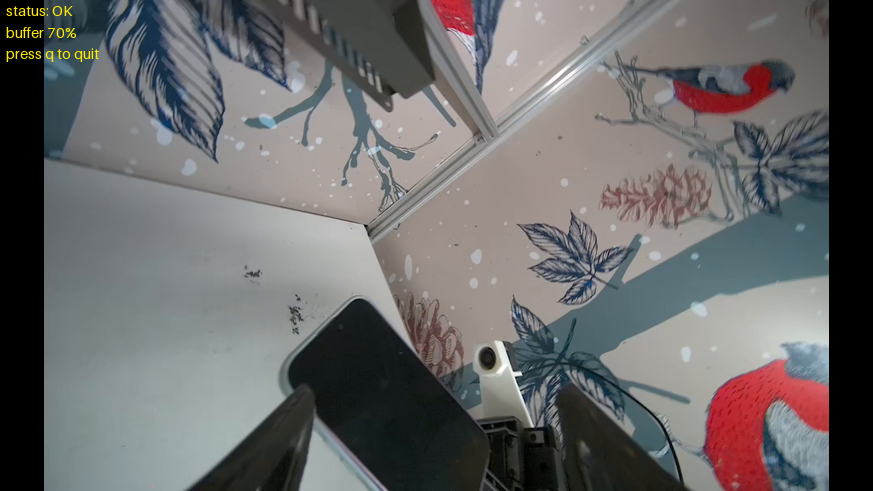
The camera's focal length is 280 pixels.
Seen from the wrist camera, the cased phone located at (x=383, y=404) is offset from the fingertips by 3 cm left.
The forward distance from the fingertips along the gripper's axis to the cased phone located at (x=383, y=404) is 4 cm.
